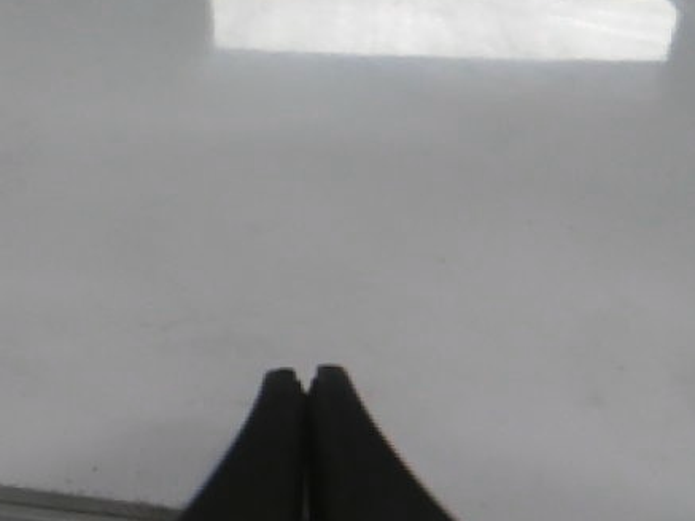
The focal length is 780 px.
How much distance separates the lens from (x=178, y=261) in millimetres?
162

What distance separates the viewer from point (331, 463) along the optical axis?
3.45 inches

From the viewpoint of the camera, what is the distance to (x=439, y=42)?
0.557ft

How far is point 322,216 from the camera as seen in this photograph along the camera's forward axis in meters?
0.16

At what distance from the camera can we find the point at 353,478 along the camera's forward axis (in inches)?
3.31

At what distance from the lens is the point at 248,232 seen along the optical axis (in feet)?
0.54

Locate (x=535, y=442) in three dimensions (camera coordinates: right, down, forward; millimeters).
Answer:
(37, 36, 158)

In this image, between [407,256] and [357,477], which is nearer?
[357,477]

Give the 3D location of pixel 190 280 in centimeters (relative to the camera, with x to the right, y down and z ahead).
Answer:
(-3.3, 0.4, 16.1)

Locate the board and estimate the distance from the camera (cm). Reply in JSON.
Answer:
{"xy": [512, 250], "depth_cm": 16.5}

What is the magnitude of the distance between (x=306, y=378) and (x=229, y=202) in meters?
0.07

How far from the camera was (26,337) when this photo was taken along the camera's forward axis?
0.16m

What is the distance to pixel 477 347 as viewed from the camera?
0.527ft

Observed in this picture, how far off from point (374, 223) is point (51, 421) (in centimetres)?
7.6

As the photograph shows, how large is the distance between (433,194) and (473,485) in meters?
0.06

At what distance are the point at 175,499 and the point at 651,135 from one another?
12.3cm

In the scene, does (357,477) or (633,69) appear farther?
(633,69)
